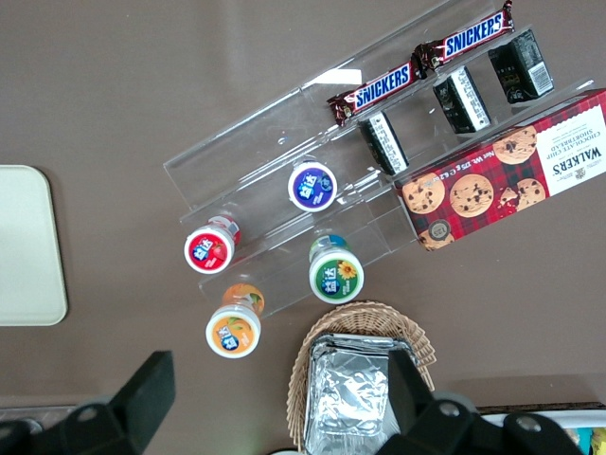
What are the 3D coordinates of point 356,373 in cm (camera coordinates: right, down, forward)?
(7.2, 22.5, 57.2)

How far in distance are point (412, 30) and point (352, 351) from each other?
0.469m

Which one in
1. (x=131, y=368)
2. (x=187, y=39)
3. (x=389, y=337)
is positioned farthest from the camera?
(x=131, y=368)

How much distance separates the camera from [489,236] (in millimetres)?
594

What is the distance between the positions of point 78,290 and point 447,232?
564mm

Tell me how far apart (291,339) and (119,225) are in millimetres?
327

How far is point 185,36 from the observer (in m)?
0.529

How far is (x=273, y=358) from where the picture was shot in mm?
632

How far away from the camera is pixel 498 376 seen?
652mm

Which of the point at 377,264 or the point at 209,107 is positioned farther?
the point at 377,264

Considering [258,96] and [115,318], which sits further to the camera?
[115,318]

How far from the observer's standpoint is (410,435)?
0.301 ft

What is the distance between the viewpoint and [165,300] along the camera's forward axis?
0.609 metres

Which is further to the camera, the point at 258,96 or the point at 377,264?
the point at 377,264

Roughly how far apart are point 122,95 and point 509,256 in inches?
25.02

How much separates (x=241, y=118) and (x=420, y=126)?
0.864 ft

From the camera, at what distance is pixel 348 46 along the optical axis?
0.532 m

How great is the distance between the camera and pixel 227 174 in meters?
0.564

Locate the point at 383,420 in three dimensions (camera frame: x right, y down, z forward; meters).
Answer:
(0.117, 0.310, 0.597)

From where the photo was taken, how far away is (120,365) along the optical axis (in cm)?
63.7

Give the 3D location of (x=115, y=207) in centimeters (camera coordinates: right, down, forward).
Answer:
(-29.4, -2.7, 57.5)

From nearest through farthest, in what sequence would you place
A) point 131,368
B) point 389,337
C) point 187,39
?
point 187,39
point 389,337
point 131,368

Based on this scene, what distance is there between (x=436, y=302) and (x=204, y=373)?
1.327ft
